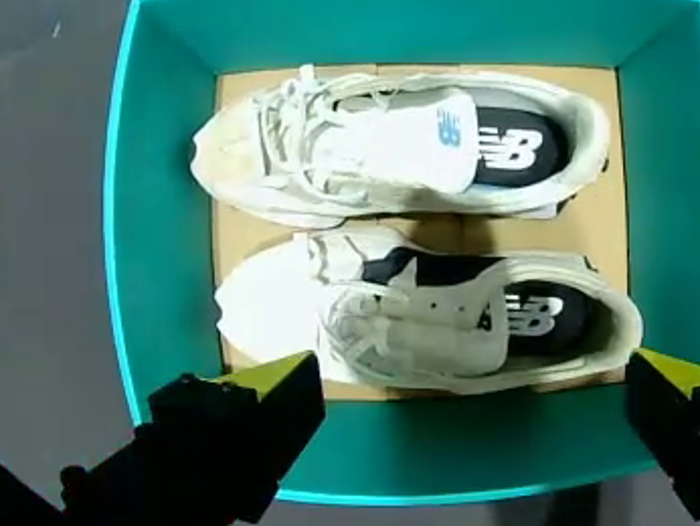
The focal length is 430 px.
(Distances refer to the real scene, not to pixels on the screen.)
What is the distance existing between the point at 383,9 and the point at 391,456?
0.28 meters

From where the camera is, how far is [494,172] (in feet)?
0.89

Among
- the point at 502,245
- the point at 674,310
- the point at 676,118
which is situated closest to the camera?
the point at 676,118

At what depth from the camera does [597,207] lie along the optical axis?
0.31 metres

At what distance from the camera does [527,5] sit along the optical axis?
211 mm

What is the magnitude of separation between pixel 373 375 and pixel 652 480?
0.34 m

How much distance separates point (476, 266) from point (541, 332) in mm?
77

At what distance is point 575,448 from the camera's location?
230 mm

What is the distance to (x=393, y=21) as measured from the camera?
249 mm

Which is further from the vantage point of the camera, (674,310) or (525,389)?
(525,389)

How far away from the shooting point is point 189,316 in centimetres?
31.4

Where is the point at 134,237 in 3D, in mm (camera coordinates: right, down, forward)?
(-138, -11, 247)

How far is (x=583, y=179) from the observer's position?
216 millimetres

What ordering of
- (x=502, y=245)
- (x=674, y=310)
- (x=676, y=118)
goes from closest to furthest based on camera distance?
(x=676, y=118) < (x=674, y=310) < (x=502, y=245)

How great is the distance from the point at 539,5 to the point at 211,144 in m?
0.23

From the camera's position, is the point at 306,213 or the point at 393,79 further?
the point at 306,213

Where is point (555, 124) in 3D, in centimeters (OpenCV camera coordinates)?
(13.5, -9.3, 25.2)

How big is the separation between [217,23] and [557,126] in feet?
0.81

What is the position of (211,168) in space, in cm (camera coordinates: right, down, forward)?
(-9.9, -6.0, 28.3)

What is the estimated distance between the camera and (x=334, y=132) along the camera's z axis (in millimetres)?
254

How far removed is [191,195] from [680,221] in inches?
14.15

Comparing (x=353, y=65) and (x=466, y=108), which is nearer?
(x=466, y=108)

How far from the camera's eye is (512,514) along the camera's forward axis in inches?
13.81
